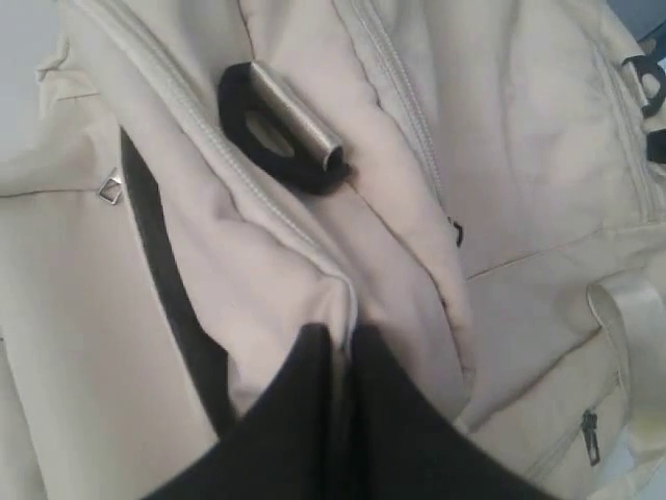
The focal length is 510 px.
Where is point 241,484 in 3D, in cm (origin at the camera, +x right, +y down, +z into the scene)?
(-1.1, 3.0, 6.1)

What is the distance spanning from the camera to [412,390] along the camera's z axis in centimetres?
8.7

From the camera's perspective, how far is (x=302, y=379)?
9.0 centimetres

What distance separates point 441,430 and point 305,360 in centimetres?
3.0

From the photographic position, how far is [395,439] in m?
0.073

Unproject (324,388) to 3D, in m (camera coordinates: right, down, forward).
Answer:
(-0.001, 0.029, 0.091)

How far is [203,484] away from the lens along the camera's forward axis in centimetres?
6.2

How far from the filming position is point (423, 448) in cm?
7.0

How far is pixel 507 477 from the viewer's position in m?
0.063

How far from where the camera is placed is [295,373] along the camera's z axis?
0.303ft

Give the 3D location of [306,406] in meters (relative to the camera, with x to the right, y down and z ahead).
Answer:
(-0.004, 0.029, 0.082)

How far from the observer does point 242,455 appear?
0.069m

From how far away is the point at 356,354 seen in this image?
10.0cm
